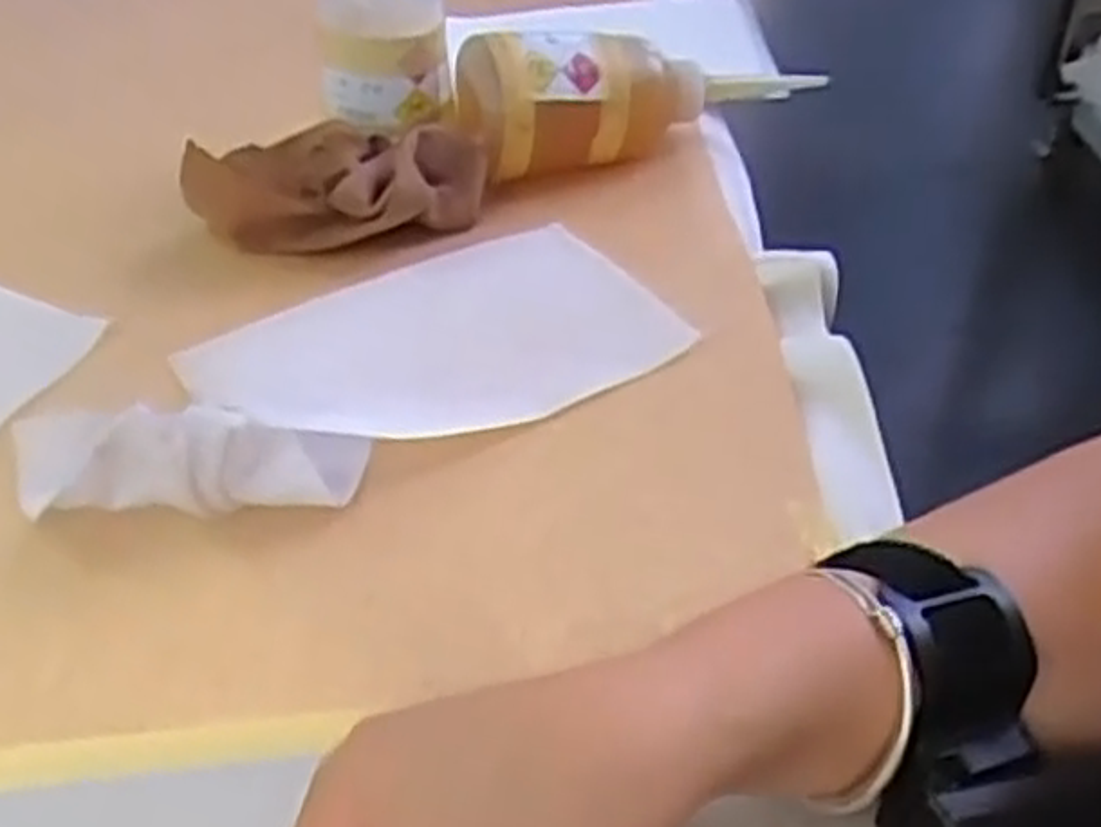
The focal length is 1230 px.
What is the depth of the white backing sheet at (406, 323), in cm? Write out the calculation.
Endpoints: (170, 360), (698, 333)
True size ≈ 20.7 cm
Size in pixels = √((698 - 170)² + (360 - 333)²) = 529 px
Distance from the camera = focal length · true size / size in pixels = 1230 · 20.7 / 529 = 48.1 cm
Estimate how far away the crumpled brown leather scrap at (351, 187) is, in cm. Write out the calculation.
Endpoints: (186, 204), (486, 160)
True size ≈ 13.2 cm
Size in pixels = √((486 - 186)² + (204 - 160)²) = 303 px
Distance from the camera = focal length · true size / size in pixels = 1230 · 13.2 / 303 = 53.6 cm
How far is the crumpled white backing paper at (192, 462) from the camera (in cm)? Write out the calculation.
Endpoints: (18, 462), (369, 457)
True size ≈ 11.9 cm
Size in pixels = √((369 - 18)² + (462 - 457)²) = 351 px
Distance from the camera = focal length · true size / size in pixels = 1230 · 11.9 / 351 = 41.7 cm
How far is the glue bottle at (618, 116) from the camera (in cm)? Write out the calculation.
Endpoints: (454, 81), (828, 81)
True size ≈ 17.7 cm
Size in pixels = 828 - 454 = 374 px
Distance from the camera = focal length · true size / size in pixels = 1230 · 17.7 / 374 = 58.2 cm
